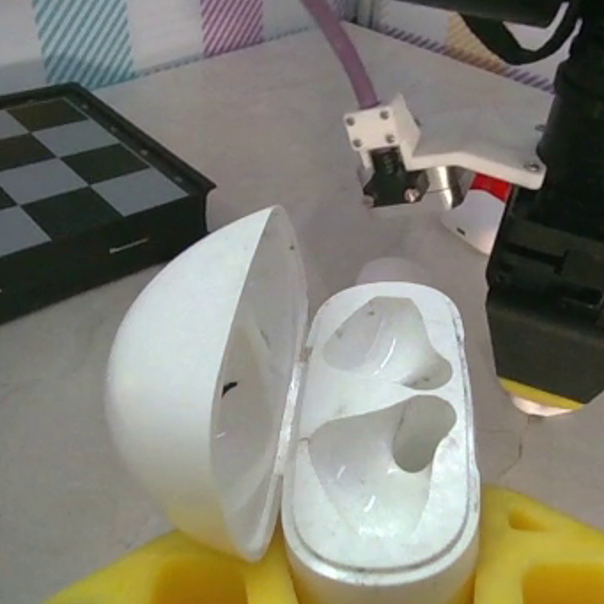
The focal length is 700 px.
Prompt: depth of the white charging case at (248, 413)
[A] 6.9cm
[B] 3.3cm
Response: A

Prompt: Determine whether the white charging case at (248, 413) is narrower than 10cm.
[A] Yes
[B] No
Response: A

